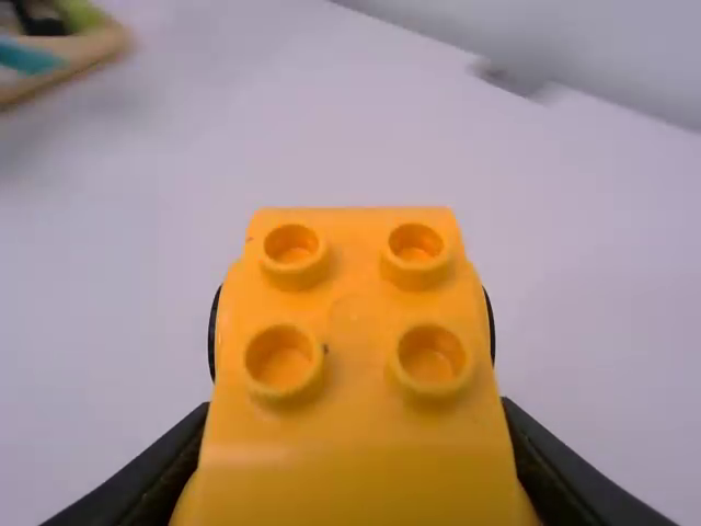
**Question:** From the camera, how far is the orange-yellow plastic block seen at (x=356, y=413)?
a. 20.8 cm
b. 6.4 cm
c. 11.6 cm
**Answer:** b. 6.4 cm

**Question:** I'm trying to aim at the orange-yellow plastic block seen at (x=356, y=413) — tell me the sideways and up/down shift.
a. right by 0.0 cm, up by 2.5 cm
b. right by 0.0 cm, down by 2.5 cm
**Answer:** a. right by 0.0 cm, up by 2.5 cm

